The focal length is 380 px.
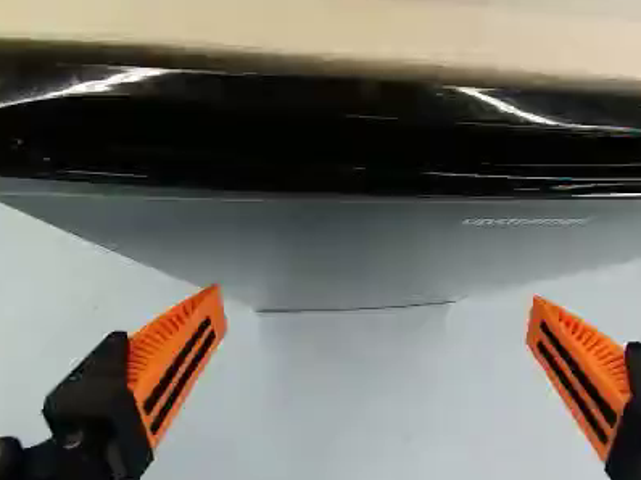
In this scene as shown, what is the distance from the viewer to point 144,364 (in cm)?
13.8

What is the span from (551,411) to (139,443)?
101.2 centimetres

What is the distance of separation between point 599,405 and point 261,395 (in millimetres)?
830

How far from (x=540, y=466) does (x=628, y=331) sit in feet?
1.377

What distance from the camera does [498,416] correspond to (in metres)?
0.858

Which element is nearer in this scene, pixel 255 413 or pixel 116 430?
pixel 116 430

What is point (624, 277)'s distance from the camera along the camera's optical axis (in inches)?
37.04

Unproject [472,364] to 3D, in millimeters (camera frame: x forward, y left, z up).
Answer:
(884, -361, -297)

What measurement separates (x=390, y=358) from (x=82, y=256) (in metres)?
0.722

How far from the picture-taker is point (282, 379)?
0.876 meters

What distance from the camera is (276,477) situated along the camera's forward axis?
825mm

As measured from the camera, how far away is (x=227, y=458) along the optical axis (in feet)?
2.742

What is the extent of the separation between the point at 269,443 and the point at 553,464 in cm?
64.2

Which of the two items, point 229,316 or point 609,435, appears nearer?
point 609,435

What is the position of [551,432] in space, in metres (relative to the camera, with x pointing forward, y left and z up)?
(0.850, -0.540, -0.454)

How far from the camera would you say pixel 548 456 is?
2.750 feet

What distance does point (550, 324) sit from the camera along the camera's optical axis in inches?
5.93

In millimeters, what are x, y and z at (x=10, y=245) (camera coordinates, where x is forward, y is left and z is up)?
(935, 668, -9)

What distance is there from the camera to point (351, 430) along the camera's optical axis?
0.846 m

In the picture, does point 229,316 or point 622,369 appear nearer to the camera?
point 622,369

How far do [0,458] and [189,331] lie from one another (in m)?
0.059
